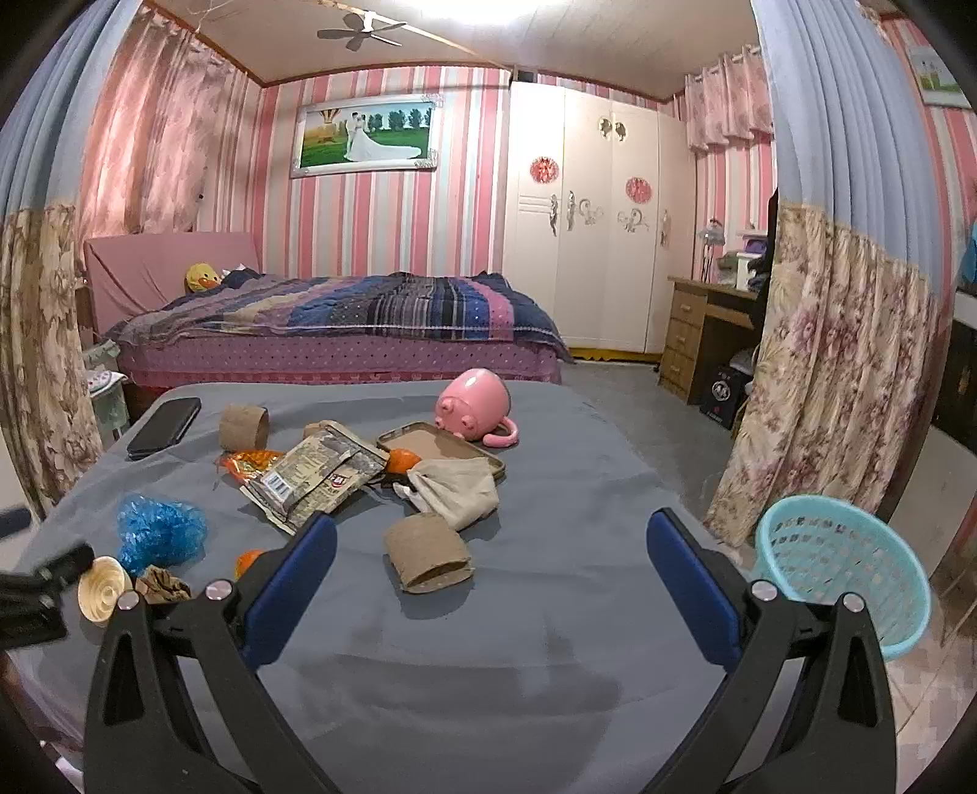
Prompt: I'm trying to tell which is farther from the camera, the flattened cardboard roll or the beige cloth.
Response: The beige cloth.

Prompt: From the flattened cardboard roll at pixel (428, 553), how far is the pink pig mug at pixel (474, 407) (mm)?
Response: Approx. 211 mm.

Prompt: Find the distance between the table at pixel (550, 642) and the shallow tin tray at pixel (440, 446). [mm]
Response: Approx. 265 mm.

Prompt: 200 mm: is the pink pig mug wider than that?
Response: No.

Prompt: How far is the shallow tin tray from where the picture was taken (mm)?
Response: Approx. 428 mm.

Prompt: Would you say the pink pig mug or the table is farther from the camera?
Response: The pink pig mug.

